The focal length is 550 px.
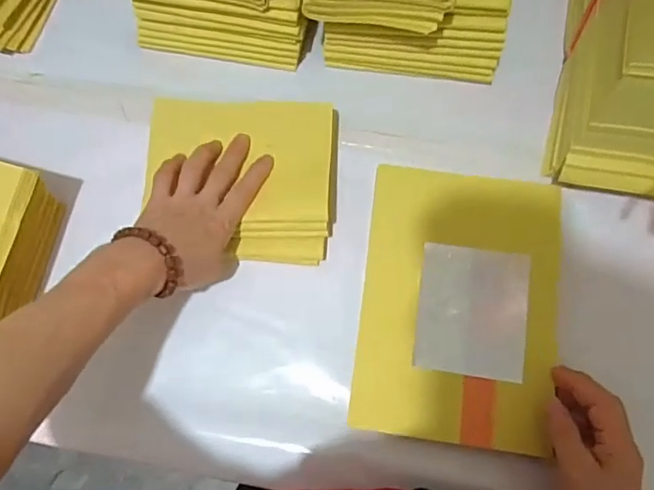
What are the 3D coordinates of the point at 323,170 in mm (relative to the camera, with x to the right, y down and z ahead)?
(-3, -64, 469)

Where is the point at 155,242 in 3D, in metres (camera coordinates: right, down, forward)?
(-0.124, -0.002, 0.394)

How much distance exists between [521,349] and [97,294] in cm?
32.1

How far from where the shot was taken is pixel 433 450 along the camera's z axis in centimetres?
42.6

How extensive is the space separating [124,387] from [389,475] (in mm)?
229

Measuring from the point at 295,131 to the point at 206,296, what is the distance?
0.17 meters

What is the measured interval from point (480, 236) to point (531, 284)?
0.06 m

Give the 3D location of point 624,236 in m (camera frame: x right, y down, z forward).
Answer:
(0.268, -0.007, 0.491)

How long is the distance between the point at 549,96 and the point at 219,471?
17.73 inches

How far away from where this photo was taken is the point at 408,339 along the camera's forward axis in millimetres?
446

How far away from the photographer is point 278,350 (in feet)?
1.56

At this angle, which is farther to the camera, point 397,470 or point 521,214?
point 521,214

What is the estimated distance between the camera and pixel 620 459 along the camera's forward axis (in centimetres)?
37.4

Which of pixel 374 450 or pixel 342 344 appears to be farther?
pixel 342 344

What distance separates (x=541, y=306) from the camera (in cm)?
45.0

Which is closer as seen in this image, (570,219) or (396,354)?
(396,354)

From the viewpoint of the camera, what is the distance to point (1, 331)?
31.0 centimetres

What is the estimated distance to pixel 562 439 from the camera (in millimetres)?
393

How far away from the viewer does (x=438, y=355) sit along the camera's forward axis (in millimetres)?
440

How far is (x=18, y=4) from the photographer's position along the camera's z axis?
0.54m

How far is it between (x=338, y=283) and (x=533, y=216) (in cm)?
17.9
